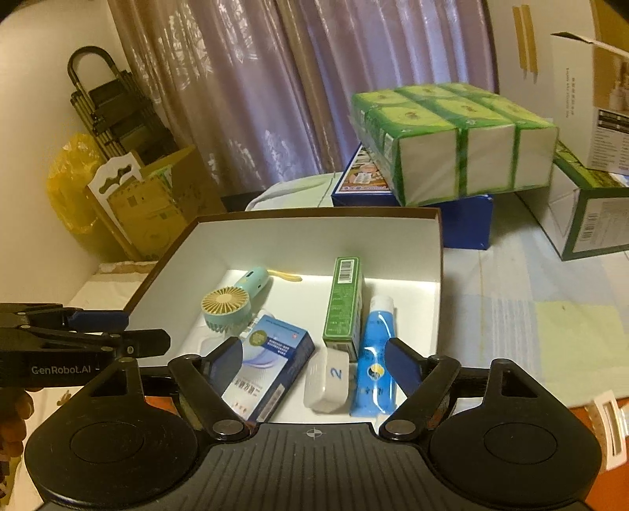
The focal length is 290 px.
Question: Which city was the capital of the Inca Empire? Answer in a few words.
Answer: Cusco

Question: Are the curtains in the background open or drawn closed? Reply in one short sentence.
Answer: The curtains are drawn closed.

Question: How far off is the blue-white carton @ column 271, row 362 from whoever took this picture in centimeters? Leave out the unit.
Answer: 30

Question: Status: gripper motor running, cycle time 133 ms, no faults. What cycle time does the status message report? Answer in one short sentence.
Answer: The reported cycle time is 133 ms.

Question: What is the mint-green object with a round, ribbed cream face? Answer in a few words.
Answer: A small handheld fan

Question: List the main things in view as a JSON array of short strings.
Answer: ["robot gripper", "white tray", "handheld fan", "blue and white box", "green box", "blue tube", "small white case", "tissue packs", "cardboard box", "curtain", "yellow plastic bag", "white clip"]

